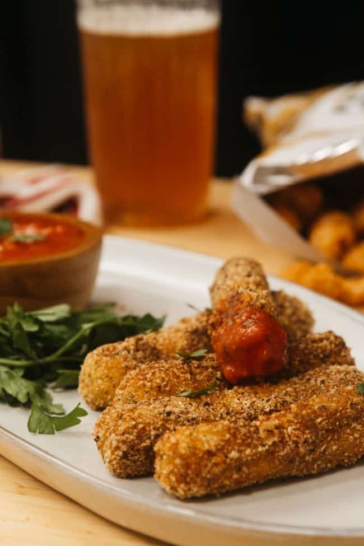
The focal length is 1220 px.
Query: Counting whichever dimension is longest, which is bigger, the beer foam head at (146, 20) or the amber beer at (151, 112)?
Result: The amber beer
Query: I'm about to grab the amber beer at (151, 112). How wide is it?
Result: 0.070m
Query: Give me the width of the tater tot at (332, 234), please.
Result: 0.023m
Query: Does the dollop of marinara sauce at (249, 345) stretch wider than 0.01m?
Result: Yes
Query: Please tell me how long the breaded mozzarella stick at (174, 413) is.
Result: 0.090m
Query: Tell me how far into the scene the tater tot at (332, 234) sits, measured from the camera.
Result: 0.617m
